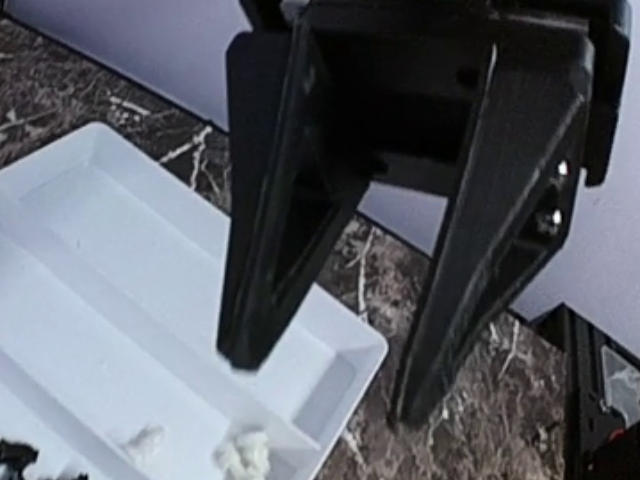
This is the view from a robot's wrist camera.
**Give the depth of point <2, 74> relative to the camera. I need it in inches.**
~18.4 inches

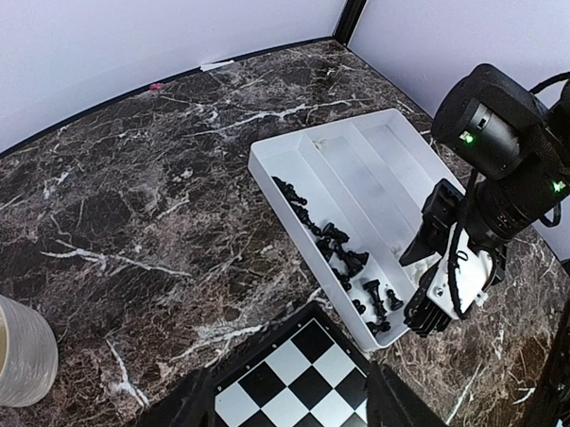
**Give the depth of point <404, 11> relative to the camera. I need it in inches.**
~21.7 inches

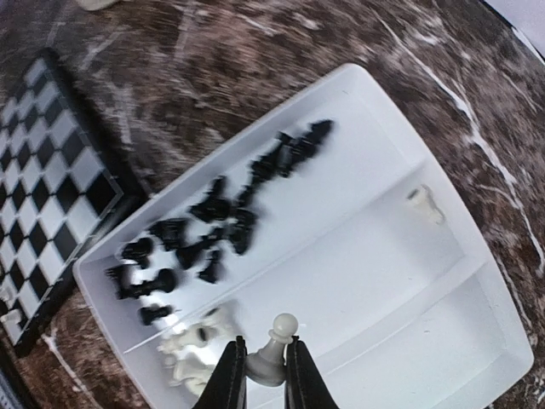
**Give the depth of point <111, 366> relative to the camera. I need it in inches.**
~8.8 inches

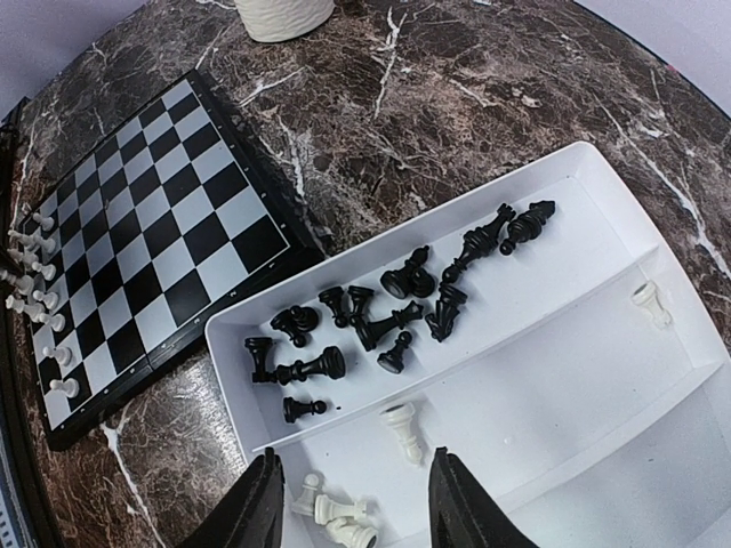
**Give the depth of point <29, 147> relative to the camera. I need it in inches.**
~17.4 inches

